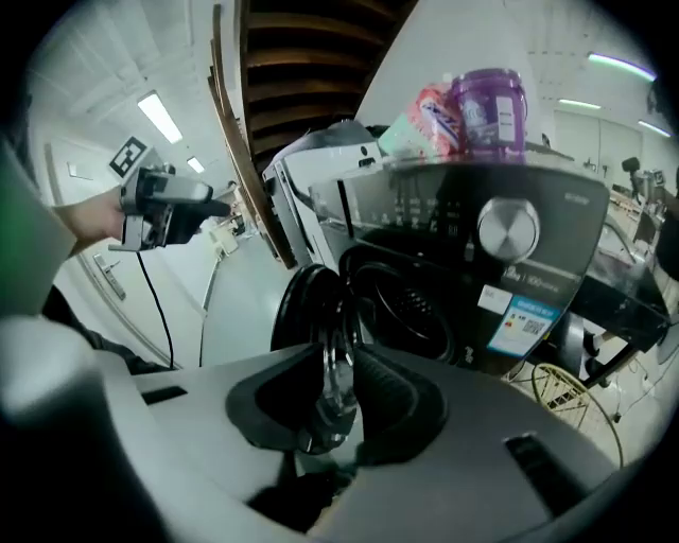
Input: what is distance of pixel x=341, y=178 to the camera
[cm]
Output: 29.5 cm
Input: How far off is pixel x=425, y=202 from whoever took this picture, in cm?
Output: 18.1 cm
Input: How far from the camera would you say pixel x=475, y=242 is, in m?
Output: 0.150 m
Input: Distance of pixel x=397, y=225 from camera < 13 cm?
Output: no
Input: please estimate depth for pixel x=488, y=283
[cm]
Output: 15.4 cm
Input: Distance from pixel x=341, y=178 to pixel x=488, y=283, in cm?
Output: 30.1 cm
